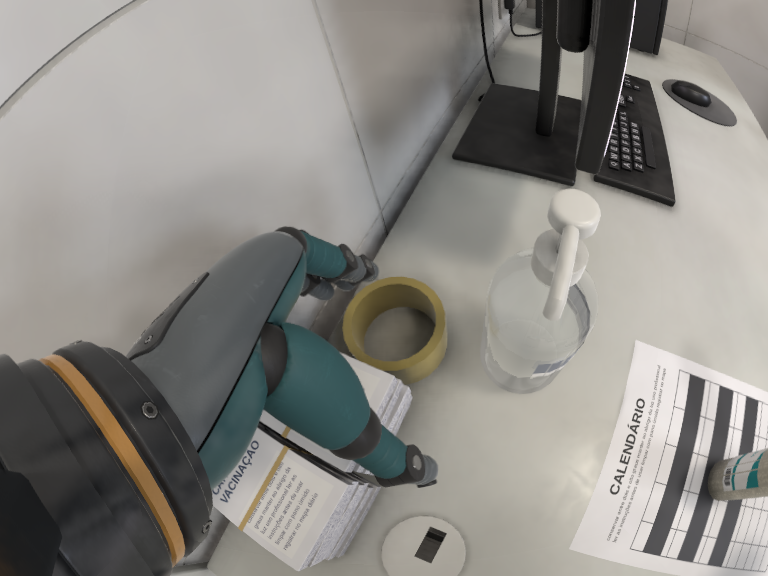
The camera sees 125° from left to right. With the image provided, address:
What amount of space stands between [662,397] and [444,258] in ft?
0.911

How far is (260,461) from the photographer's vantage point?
222 millimetres

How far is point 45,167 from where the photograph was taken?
3.91 inches

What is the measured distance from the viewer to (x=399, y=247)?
40.6 cm

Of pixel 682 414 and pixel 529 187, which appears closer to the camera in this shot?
pixel 682 414

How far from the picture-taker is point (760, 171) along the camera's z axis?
351mm

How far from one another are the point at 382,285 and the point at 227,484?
0.219 meters

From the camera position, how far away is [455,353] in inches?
12.90

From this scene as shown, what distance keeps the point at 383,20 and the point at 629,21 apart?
0.815 feet

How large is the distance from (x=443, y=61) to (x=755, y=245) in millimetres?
537

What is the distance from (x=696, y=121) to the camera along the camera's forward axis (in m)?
0.437

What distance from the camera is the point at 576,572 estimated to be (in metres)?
0.197

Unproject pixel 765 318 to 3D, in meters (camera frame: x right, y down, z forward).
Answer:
(0.471, 0.038, 0.249)

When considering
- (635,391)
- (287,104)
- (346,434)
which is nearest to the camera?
(346,434)

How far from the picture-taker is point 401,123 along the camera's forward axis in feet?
1.283

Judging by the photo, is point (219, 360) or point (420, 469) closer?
point (219, 360)

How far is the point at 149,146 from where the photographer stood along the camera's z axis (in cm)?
14.8

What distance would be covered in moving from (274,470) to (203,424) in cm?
18.4

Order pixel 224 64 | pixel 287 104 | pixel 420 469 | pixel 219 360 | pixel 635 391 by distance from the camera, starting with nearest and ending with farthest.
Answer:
pixel 219 360 → pixel 420 469 → pixel 224 64 → pixel 287 104 → pixel 635 391

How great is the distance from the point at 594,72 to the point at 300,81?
0.205 metres

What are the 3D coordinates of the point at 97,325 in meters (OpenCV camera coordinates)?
(-0.156, 0.020, 0.147)

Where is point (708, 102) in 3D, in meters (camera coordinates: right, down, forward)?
(0.683, -0.391, 0.440)
